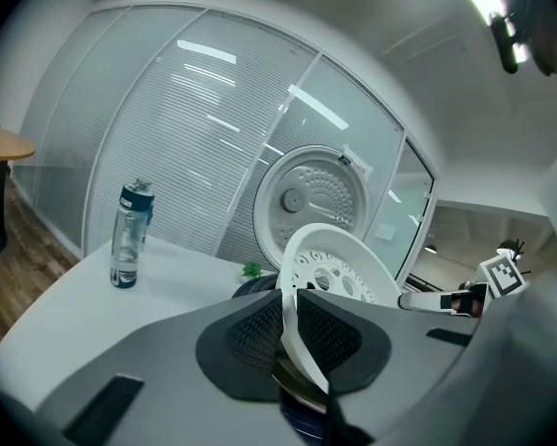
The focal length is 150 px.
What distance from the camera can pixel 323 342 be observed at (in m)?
0.07

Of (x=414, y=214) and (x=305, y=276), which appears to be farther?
(x=414, y=214)

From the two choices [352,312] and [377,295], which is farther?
[377,295]

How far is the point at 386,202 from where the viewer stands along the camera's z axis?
130.7 cm

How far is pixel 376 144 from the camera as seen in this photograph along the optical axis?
103.9 centimetres

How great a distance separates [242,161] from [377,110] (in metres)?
1.28

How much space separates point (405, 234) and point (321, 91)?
1811mm

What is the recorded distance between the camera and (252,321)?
76mm

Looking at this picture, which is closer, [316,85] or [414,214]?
[316,85]

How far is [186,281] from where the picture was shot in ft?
1.37

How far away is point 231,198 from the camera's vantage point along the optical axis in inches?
35.44

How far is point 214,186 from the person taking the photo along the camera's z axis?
0.86 meters

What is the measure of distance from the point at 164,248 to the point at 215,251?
1.461 ft

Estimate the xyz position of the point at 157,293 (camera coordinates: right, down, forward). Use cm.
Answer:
(-31.5, 18.4, 31.2)

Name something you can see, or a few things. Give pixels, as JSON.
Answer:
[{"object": "inner pot", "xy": [292, 377]}]

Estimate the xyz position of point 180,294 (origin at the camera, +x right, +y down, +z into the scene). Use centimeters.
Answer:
(-27.2, 20.0, 35.8)

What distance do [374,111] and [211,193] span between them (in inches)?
58.66

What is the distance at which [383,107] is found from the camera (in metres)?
0.97
